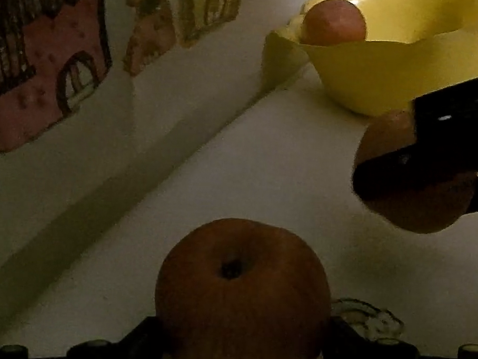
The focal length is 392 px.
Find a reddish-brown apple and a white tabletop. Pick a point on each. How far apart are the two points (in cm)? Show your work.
Reddish-brown apple: pixel (242, 305), depth ≈ 11.8 cm
White tabletop: pixel (292, 160), depth ≈ 28.1 cm
Offset in the image plane ≈ 8.2 cm
Depth offset = 28.1 − 11.8 = 16.3 cm
Distance = √(offset in the image plane² + depth offset²) = √(8.2² + 16.3²) = 18.2 cm
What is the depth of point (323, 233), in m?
0.23
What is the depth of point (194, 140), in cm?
27.1
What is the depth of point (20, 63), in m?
0.12
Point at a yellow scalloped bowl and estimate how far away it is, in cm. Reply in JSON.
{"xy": [403, 75], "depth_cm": 27.3}
